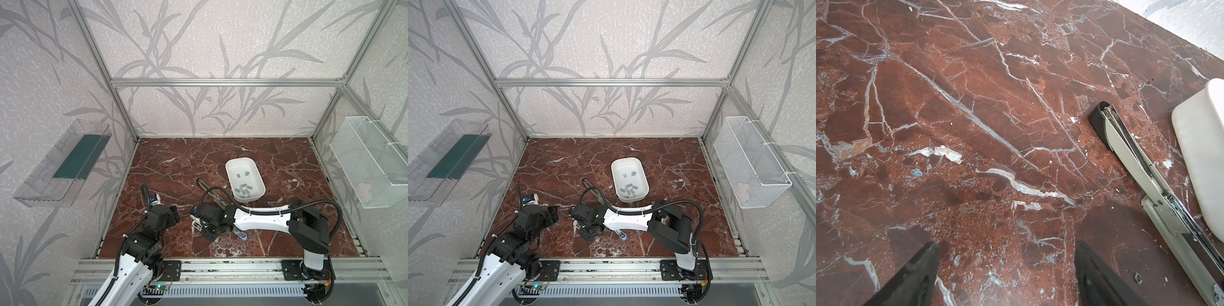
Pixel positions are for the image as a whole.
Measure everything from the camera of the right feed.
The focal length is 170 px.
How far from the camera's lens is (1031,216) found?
201 mm

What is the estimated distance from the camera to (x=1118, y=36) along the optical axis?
39.1 centimetres

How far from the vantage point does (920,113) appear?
196mm

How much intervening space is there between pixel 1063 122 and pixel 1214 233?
262 millimetres

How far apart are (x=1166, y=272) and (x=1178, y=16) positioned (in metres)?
0.57

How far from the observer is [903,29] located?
224mm

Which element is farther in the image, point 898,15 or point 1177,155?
point 1177,155

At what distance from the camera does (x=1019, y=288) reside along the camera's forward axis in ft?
0.57

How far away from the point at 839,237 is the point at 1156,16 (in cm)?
73.0

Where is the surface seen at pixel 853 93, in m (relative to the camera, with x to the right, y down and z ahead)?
(-0.183, -0.061, 0.178)

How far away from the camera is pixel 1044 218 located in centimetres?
20.5

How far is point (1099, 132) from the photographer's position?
270mm

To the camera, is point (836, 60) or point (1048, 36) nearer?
point (836, 60)

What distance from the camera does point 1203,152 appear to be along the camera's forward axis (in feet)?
0.94

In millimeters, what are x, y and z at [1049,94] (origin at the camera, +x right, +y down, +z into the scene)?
(44, -83, 272)

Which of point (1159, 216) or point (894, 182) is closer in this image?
point (894, 182)

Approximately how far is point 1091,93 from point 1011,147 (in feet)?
0.58
